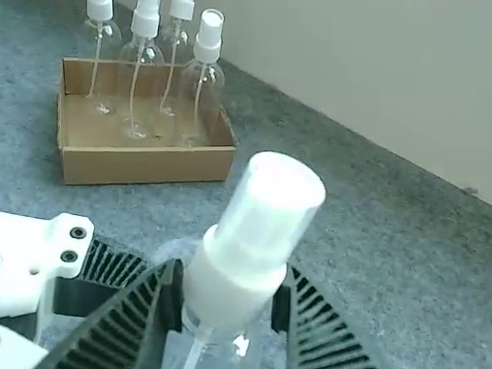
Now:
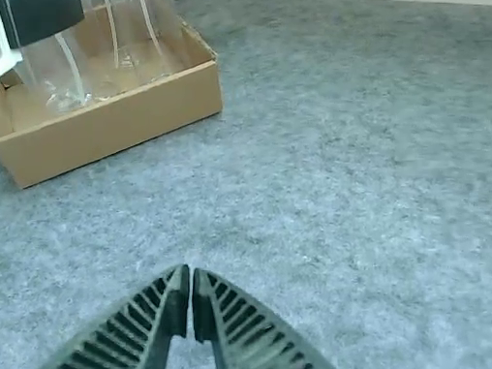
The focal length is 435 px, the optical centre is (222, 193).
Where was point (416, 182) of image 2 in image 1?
[338, 283]
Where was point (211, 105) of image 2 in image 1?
[220, 174]
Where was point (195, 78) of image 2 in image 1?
[218, 154]
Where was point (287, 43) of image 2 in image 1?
[286, 144]
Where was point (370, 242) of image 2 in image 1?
hidden
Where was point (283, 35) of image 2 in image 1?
[285, 136]
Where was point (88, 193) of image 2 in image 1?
[114, 207]
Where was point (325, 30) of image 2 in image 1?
[316, 145]
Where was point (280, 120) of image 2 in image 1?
hidden
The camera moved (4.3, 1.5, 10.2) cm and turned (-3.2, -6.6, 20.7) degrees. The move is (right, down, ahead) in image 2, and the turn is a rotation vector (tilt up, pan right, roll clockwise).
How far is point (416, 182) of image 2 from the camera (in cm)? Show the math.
Match in image 1: (338, 283)
Lens distortion: small
Without the rotation = (338, 283) rotated by (3.2, 6.6, -20.7) degrees = (413, 204)
Shift in y = 204 − 182 = 22 px
Pixels from centre = 204 − 193 = 11 px
Depth = (focal length × move down − pixels from centre × move ahead) ÷ shift = (435 × 1.5 − 11 × 10.2) ÷ 22 = (652.5 − 112.2) ÷ 22 = 540.3 ÷ 22 = 24.6 cm
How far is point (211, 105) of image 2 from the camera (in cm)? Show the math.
Match in image 1: (220, 174)
Lens distortion: small
Without the rotation = (220, 174) rotated by (3.2, 6.6, -20.7) degrees = (258, 143)
Shift in x = 258 − 211 = 47 px
Pixels from centre = 258 − 222 = 36 px
Depth = (focal length × move right − pixels from centre × move ahead) ÷ shift = (435 × 4.3 − 36 × 10.2) ÷ 47 = (1870.5 − 367.2) ÷ 47 = 1503.3 ÷ 47 = 32.0 cm
